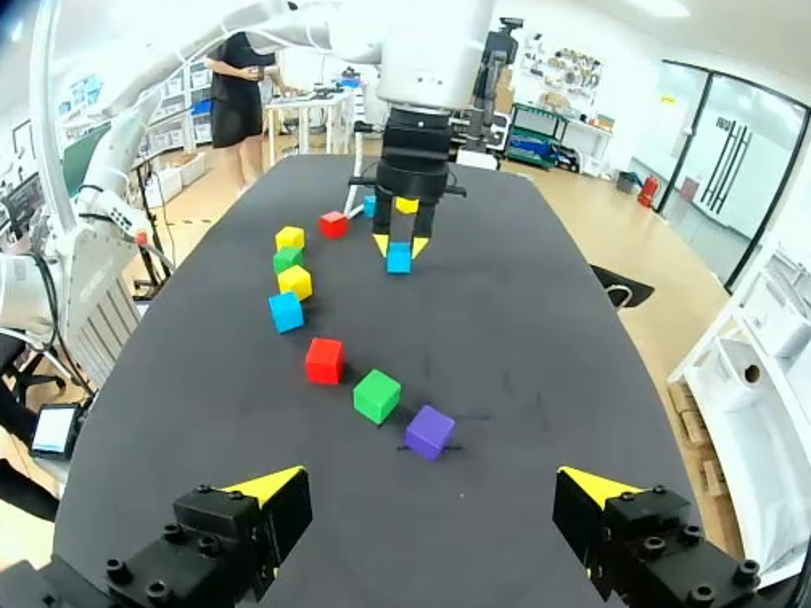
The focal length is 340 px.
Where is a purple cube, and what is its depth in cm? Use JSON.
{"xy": [428, 431], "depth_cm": 26.3}
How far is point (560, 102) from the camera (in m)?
3.17
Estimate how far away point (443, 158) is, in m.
0.29
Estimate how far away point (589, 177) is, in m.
3.71
